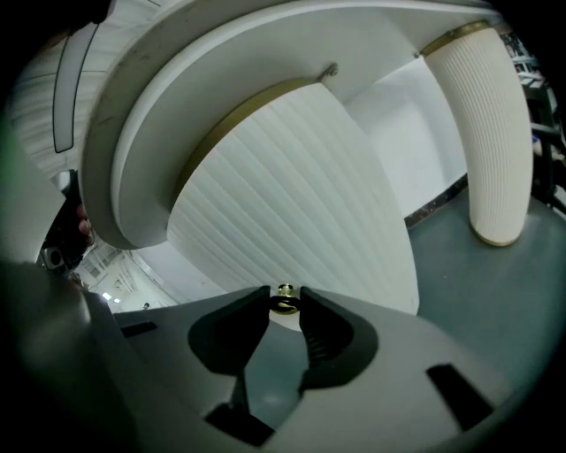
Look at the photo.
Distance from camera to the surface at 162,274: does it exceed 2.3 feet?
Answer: Yep
